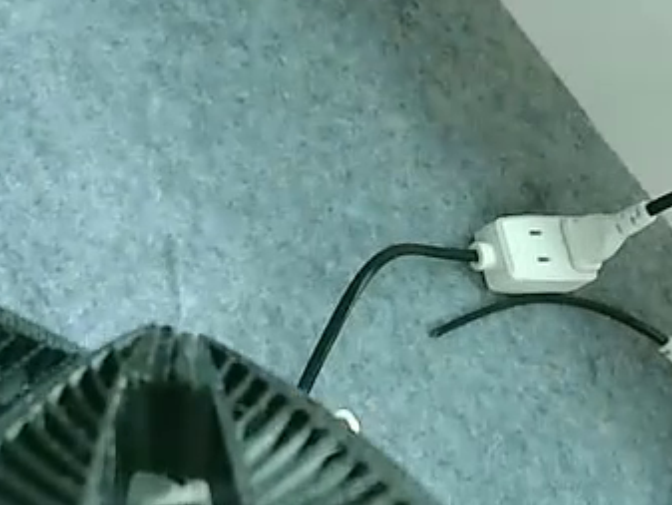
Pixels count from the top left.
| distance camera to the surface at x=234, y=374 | 11.6 cm |
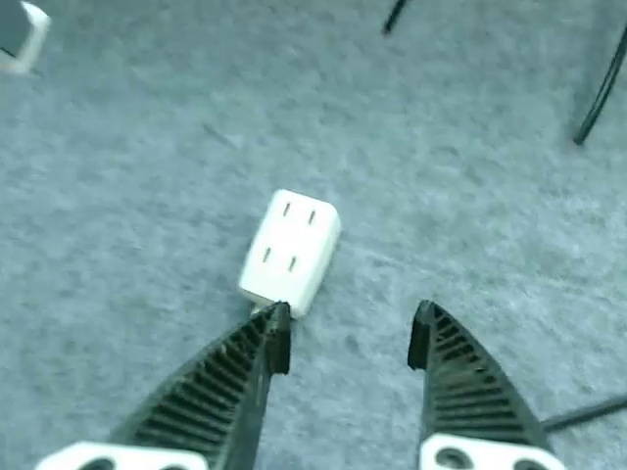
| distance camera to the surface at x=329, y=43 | 25.8 cm |
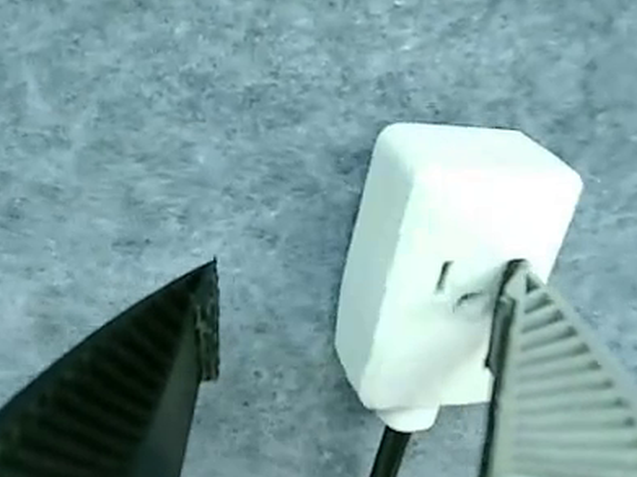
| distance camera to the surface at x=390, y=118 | 13.1 cm |
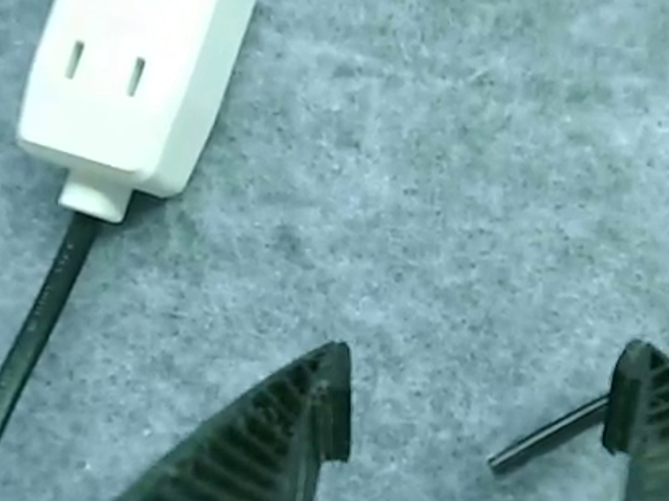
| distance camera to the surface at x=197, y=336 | 14.0 cm |
